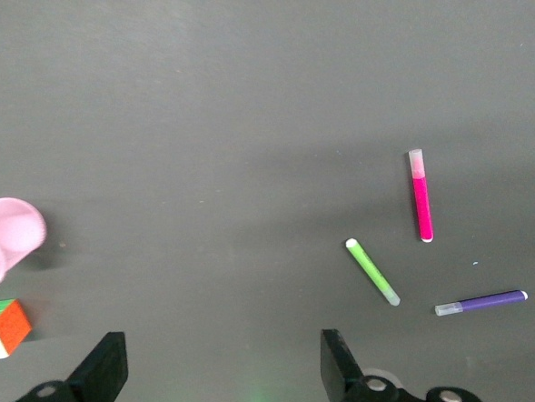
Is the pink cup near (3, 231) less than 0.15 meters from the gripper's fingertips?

no

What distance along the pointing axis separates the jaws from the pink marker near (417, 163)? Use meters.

0.289 meters

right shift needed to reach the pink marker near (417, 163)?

yes

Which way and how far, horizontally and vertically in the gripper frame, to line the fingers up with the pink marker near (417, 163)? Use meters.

right 0.225 meters; up 0.112 meters

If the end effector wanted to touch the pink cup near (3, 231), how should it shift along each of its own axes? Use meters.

left 0.278 meters; up 0.029 meters; forward 0.251 meters

